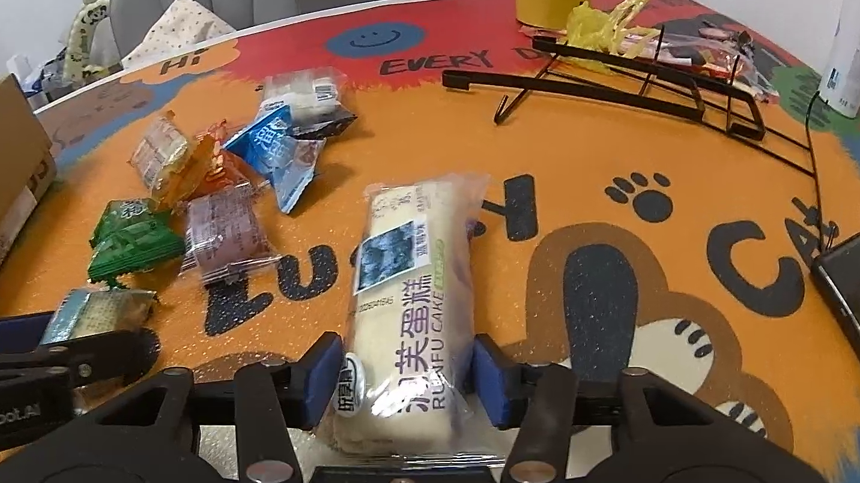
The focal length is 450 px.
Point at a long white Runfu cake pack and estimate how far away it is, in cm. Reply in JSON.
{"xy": [411, 285], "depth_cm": 14.3}
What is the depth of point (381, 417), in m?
0.12
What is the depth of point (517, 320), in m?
0.18
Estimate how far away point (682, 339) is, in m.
0.16
